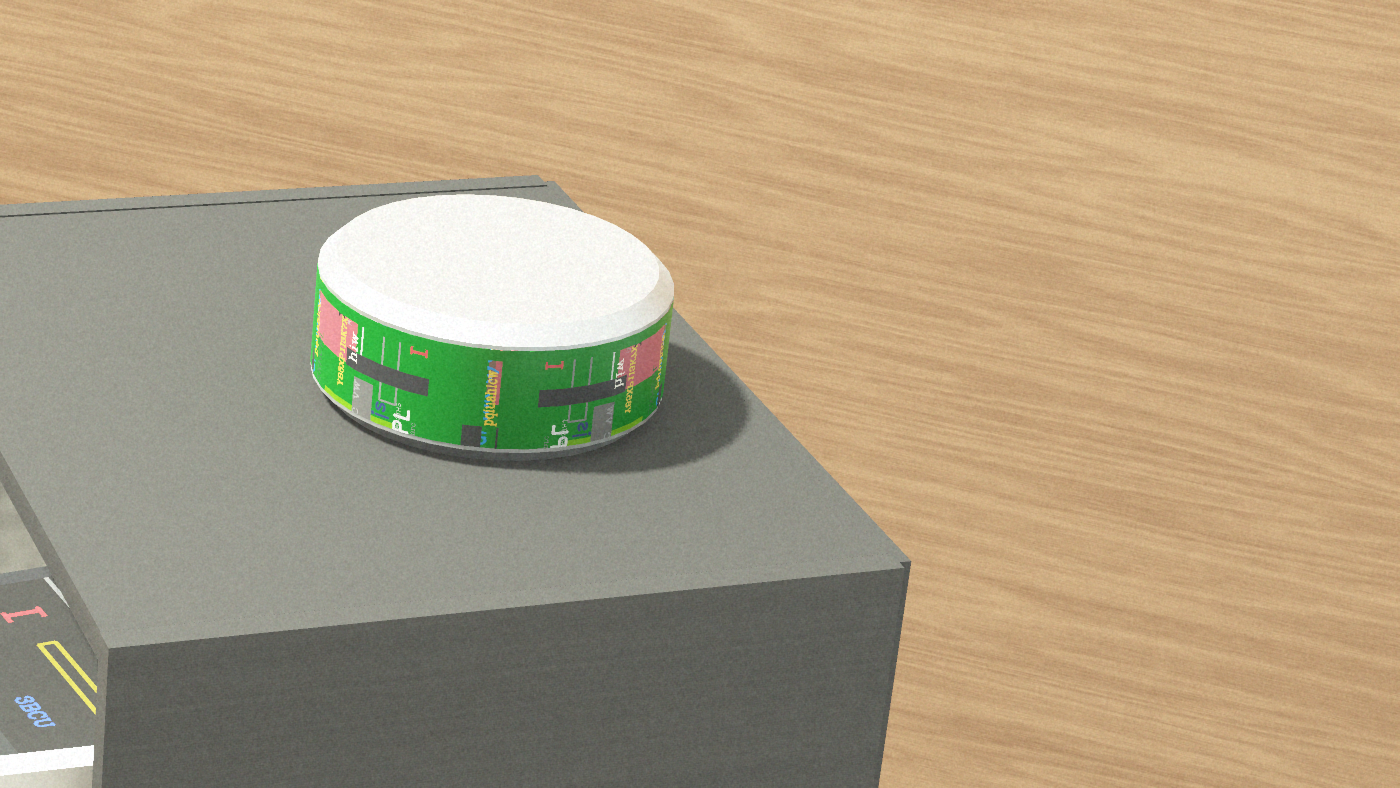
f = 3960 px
A grasp on the can requires a jaw opening of about 3.3 inches.
